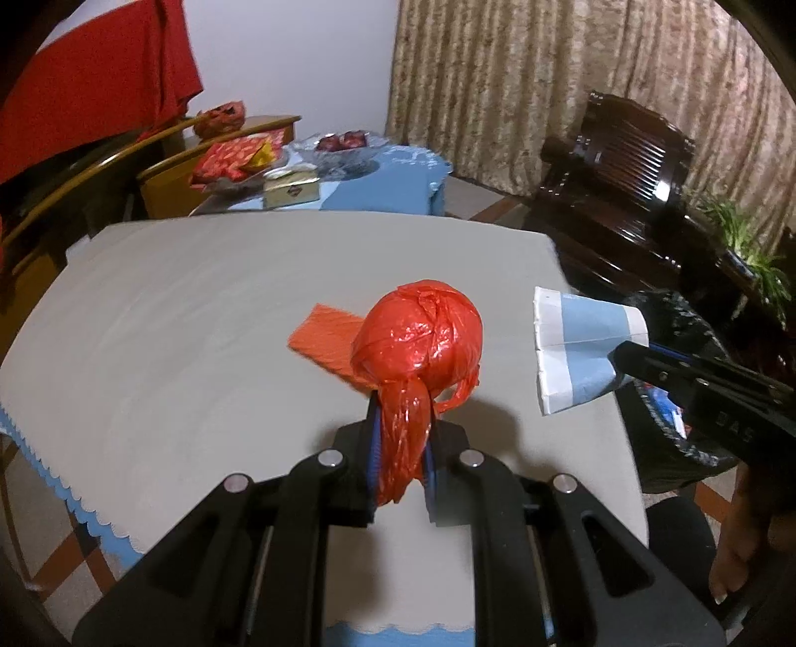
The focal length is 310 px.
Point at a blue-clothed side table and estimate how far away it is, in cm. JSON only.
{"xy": [388, 179], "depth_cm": 71.1}
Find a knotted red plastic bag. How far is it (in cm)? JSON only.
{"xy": [418, 344], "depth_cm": 11.5}
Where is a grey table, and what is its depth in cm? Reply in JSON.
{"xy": [199, 309], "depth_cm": 37.2}
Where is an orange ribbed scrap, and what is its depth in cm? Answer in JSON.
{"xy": [329, 339], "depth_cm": 33.0}
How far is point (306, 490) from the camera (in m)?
0.07
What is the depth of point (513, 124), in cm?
169.8
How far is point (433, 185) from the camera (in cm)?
94.6
